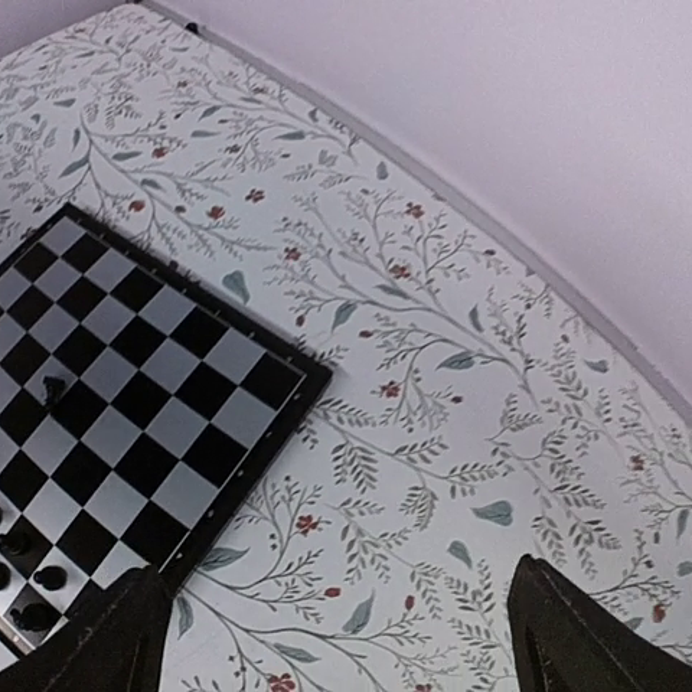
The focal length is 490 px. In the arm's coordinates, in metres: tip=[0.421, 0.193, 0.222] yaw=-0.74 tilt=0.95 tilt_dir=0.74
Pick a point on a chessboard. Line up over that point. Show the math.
Chessboard: pixel (85, 424)
Spot straight below the gripper: (292, 592)
Gap right in the image: about -0.140 m
Gap up in the image: about 0.098 m
Image right, in the arm's axes = (cos(yaw), sin(yaw)) = (cos(-0.74), sin(-0.74)) = (0.738, -0.674)
Image up, in the arm's axes = (-sin(yaw), cos(yaw)) = (0.674, 0.738)
Move = gap right * image right + gap up * image up = -0.140 * (0.738, -0.674) + 0.098 * (0.674, 0.738) = (-0.037, 0.167) m
Goal = tip + move = (0.421, 0.193) + (-0.037, 0.167) = (0.384, 0.360) m
Distance to move = sqrt((-0.037)^2 + 0.167^2) = 0.171 m
Already lined up (within 0.02 m)? 0.171 >= 0.02, so no
